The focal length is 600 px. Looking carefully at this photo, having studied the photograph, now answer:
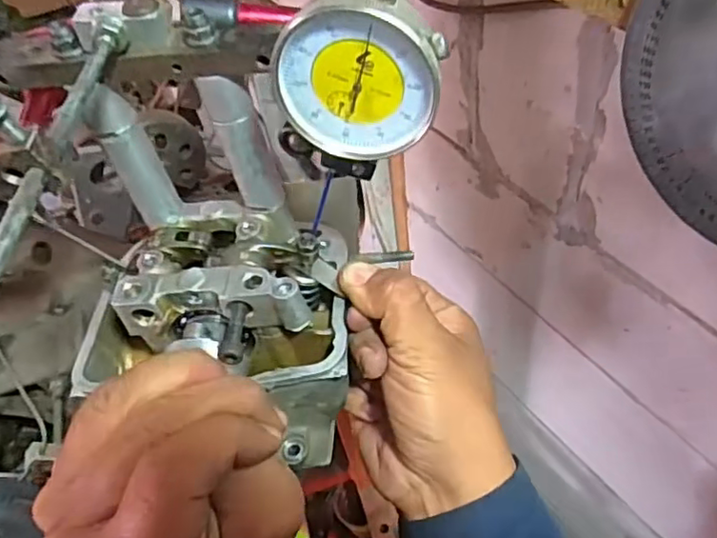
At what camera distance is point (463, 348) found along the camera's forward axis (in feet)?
0.929

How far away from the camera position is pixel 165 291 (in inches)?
10.51

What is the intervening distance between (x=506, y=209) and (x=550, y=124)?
13.4 centimetres

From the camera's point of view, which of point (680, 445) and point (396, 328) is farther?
point (680, 445)

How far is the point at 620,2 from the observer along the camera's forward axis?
0.992ft

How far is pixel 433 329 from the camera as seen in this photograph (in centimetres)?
27.1

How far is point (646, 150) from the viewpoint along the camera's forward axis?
1.054 ft

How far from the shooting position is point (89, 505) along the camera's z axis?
203 millimetres

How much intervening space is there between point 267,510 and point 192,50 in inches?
6.63

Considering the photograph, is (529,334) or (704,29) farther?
(529,334)

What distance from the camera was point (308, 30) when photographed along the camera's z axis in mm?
202

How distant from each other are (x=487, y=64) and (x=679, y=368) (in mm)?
331

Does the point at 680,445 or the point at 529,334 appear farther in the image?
the point at 529,334

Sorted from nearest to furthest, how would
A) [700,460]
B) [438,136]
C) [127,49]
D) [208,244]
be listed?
1. [127,49]
2. [208,244]
3. [700,460]
4. [438,136]

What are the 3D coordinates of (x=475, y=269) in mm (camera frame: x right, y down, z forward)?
(152, 2, 753)

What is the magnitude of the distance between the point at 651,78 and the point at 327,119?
184mm

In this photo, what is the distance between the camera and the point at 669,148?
30.8 cm

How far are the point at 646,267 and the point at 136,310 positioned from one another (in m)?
0.407

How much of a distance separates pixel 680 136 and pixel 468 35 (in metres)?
0.309

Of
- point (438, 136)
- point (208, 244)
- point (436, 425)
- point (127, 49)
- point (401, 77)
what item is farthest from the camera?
point (438, 136)

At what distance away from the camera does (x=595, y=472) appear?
72.4 cm

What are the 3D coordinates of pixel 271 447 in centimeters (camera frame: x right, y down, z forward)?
(-2.9, 6.2, 21.1)

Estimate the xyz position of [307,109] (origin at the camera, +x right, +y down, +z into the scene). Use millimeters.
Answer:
(-17, -56, 223)
